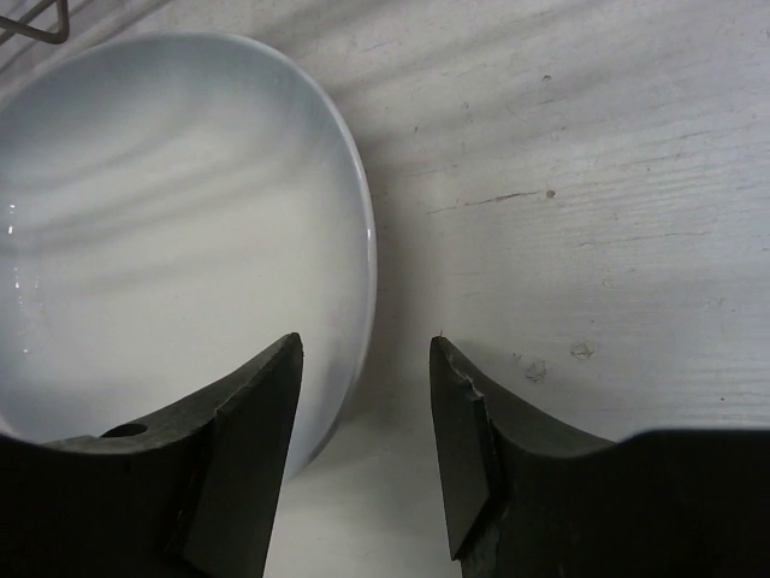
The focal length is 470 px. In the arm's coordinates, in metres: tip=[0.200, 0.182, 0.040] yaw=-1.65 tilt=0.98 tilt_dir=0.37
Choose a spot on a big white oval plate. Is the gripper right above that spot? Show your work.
Big white oval plate: at (188, 223)
Spot straight below the gripper: (405, 340)
Offset right in the picture ≈ -0.110 m
Offset up in the picture ≈ 0.046 m
Picture right, in the arm's axes = (cos(yaw), sin(yaw)) = (cos(-1.65), sin(-1.65)) = (-0.079, -0.997)
Picture up, in the arm's axes = (-sin(yaw), cos(yaw)) = (0.997, -0.079)
Move = offset right × picture right + offset up × picture up = -0.110 × (-0.079, -0.997) + 0.046 × (0.997, -0.079) = (0.055, 0.106) m
Goal = tip + move = (0.200, 0.182) + (0.055, 0.106) = (0.255, 0.288) m
Length of the move = √(0.055² + 0.106²) = 0.119 m
Lined up (within 0.02 m)? 0.119 ≥ 0.02, so no
